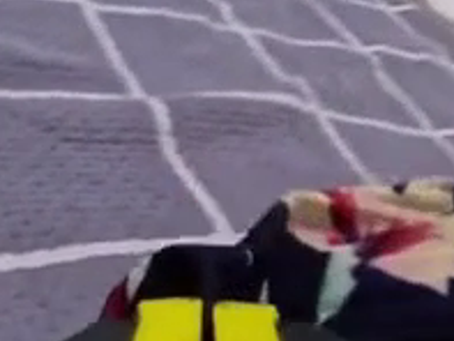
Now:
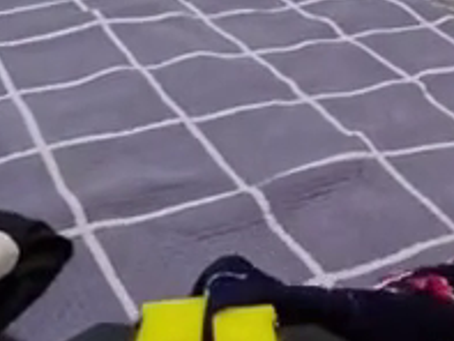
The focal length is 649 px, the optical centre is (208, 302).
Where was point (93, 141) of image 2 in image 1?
out of view
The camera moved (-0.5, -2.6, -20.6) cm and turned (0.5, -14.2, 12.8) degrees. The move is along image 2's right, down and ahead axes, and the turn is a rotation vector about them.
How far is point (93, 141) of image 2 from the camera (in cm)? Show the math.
In image 1: out of view, so can't triangulate
Estimated depth: about 70.9 cm
